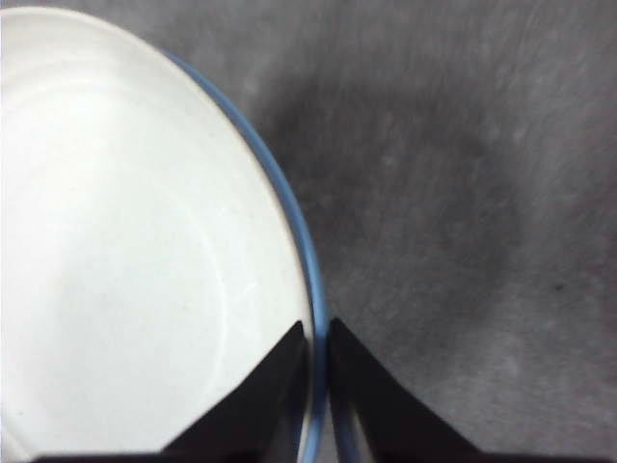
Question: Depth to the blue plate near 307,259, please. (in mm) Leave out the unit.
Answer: 113

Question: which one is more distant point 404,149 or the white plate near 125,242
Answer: point 404,149

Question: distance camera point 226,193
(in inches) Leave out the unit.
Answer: 5.4

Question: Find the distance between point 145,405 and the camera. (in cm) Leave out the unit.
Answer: 15.8

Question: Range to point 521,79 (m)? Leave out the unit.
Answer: 0.238

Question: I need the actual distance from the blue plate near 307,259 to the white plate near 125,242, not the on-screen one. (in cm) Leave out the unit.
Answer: 7.8

